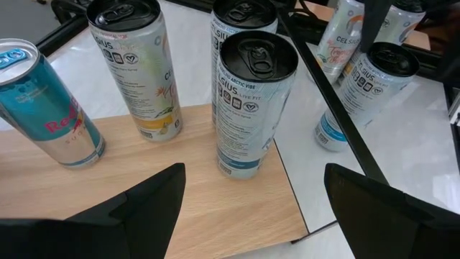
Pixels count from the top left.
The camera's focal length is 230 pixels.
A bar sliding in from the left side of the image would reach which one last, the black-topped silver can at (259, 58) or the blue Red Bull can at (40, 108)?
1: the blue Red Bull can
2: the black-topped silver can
2: the black-topped silver can
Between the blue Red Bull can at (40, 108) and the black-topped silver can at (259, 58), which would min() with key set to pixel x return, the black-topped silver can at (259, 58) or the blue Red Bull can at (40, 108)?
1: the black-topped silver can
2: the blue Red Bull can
2: the blue Red Bull can
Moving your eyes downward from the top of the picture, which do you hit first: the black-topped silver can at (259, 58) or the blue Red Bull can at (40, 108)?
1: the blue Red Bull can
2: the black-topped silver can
2: the black-topped silver can
